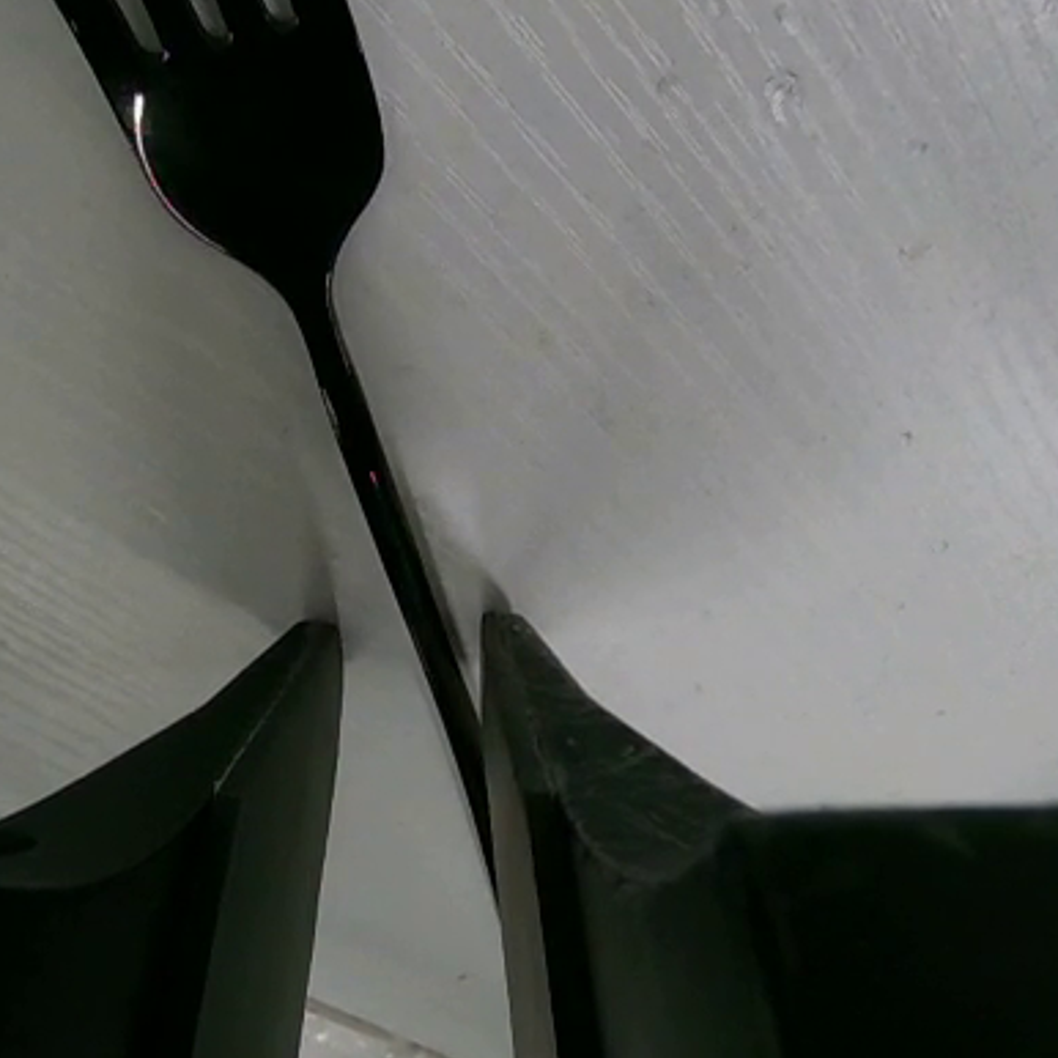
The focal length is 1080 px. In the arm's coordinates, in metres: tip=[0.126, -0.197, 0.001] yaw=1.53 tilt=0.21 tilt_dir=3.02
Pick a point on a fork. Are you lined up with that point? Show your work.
Fork: pixel (250, 121)
Going straight down, the gripper lands at: (401, 625)
Offset right in the image ~ -0.011 m
Offset up in the image ~ 0.073 m
Image right, in the arm's axes = (cos(yaw), sin(yaw)) = (cos(1.53), sin(1.53)) = (0.041, 0.999)
Image up, in the arm's axes = (-sin(yaw), cos(yaw)) = (-0.999, 0.041)
Move = offset right * image right + offset up * image up = -0.011 * (0.041, 0.999) + 0.073 * (-0.999, 0.041) = (-0.073, -0.008) m
Goal = tip + move = (0.126, -0.197) + (-0.073, -0.008) = (0.053, -0.205) m
Length of the move = sqrt((-0.073)**2 + (-0.008)**2) = 0.073 m
Lined up (within 0.02 m)? 0.073 >= 0.02, so no
